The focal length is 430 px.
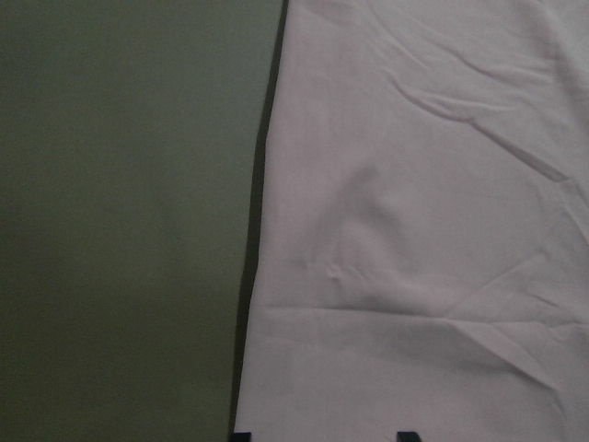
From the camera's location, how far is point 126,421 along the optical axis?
0.593 feet

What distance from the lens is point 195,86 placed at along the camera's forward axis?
20.6cm

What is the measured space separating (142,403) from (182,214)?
0.275ft

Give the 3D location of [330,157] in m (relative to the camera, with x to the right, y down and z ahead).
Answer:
(0.019, -0.034, 0.222)

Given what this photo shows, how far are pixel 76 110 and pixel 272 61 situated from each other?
96 millimetres

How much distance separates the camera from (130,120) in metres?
0.20

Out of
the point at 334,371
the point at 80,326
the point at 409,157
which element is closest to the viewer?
the point at 80,326

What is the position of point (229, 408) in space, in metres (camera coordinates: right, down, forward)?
(-0.029, 0.083, 0.192)

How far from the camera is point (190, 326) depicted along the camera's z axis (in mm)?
192

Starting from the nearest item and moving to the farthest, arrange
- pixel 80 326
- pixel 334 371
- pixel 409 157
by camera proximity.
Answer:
pixel 80 326 → pixel 334 371 → pixel 409 157

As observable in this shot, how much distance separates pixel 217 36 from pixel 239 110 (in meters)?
0.04

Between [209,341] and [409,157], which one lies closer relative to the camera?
[209,341]

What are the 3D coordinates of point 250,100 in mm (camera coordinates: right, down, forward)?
(-22, -61, 213)

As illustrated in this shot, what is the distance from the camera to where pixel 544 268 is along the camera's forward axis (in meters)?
0.25

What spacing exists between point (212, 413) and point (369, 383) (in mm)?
77

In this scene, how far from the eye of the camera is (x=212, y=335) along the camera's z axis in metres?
0.19

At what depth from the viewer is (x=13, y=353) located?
17.3 cm

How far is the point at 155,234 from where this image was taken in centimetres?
19.3

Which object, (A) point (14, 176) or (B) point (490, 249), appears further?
(B) point (490, 249)

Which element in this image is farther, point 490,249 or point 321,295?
point 490,249

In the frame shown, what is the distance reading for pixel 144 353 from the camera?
18.6 centimetres

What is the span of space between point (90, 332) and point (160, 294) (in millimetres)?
32

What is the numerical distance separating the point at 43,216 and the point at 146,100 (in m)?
0.07
